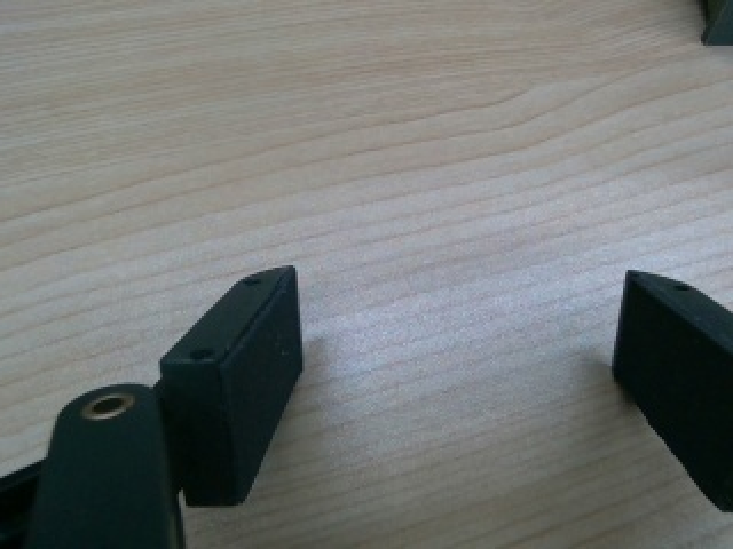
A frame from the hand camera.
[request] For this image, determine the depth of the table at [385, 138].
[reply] The depth of the table at [385, 138] is 14 centimetres.
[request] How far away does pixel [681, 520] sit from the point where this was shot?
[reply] Seen from the camera, pixel [681, 520] lies at a depth of 9 centimetres.
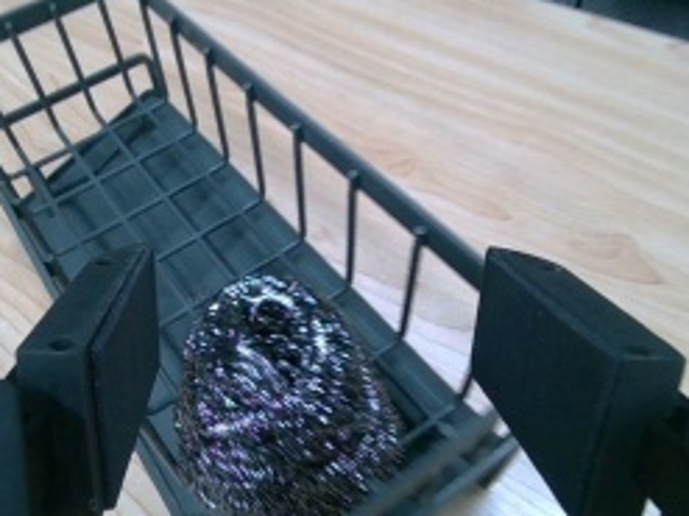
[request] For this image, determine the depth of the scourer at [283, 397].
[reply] The depth of the scourer at [283, 397] is 13 centimetres.
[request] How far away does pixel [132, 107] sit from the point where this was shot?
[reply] Seen from the camera, pixel [132, 107] lies at a depth of 29 centimetres.
